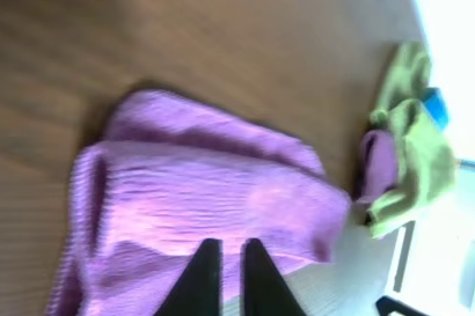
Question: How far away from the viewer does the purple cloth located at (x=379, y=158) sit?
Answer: approximately 51.5 centimeters

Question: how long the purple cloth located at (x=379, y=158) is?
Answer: approximately 9.9 centimeters

